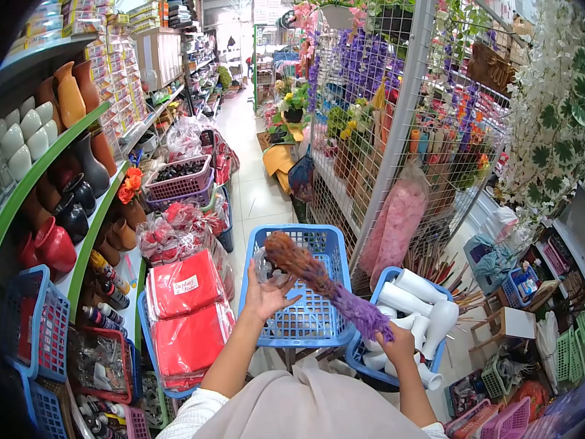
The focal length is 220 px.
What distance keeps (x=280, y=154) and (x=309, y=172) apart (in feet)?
2.47

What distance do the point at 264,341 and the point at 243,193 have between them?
1.98m

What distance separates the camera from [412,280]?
66.8 centimetres

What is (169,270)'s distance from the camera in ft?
2.26

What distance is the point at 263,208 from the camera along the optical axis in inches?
86.13

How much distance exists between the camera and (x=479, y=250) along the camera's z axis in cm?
150.3

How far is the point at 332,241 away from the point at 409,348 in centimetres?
45.8

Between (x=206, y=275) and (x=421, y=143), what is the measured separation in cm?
82.2

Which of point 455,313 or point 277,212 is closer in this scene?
point 455,313

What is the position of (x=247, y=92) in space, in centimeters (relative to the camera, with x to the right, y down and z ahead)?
(-130.7, -354.1, 548.3)

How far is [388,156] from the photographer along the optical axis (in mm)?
619

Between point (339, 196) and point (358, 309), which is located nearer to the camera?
point (358, 309)

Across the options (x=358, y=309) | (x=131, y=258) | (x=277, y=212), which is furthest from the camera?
(x=277, y=212)

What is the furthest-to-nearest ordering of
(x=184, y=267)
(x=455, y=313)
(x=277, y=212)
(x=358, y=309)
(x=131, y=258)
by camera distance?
1. (x=277, y=212)
2. (x=131, y=258)
3. (x=184, y=267)
4. (x=455, y=313)
5. (x=358, y=309)

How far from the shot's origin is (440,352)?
0.51 metres

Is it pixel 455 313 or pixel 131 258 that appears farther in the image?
pixel 131 258

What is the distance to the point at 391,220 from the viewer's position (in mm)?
697

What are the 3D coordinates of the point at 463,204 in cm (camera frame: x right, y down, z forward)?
(97.1, -8.4, 100.1)

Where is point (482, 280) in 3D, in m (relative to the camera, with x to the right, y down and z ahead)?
(1.677, 0.558, 1.409)

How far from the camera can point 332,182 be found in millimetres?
1256

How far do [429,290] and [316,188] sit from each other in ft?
3.41

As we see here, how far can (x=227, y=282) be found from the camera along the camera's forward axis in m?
1.40

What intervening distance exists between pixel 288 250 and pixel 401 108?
1.540 feet
